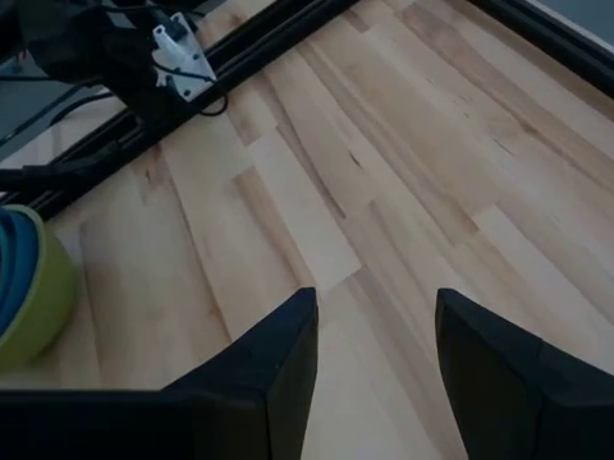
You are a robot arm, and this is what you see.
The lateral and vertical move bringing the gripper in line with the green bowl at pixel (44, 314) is 295 mm to the left and 160 mm down.
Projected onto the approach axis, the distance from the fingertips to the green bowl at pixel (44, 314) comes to 249 mm.
